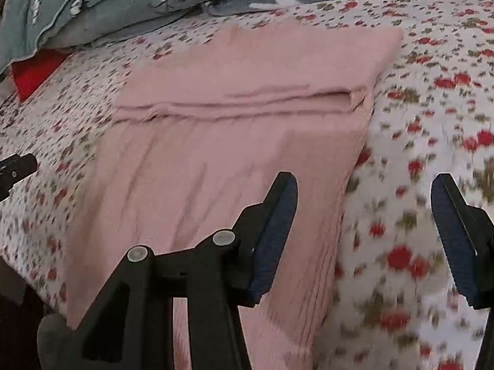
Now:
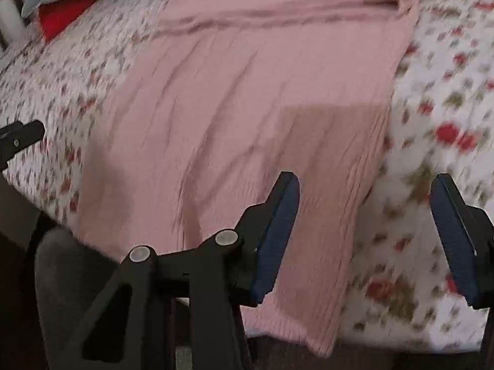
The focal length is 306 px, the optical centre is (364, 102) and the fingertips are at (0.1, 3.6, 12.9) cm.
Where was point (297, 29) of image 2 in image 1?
[249, 127]
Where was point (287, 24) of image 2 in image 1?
[240, 120]
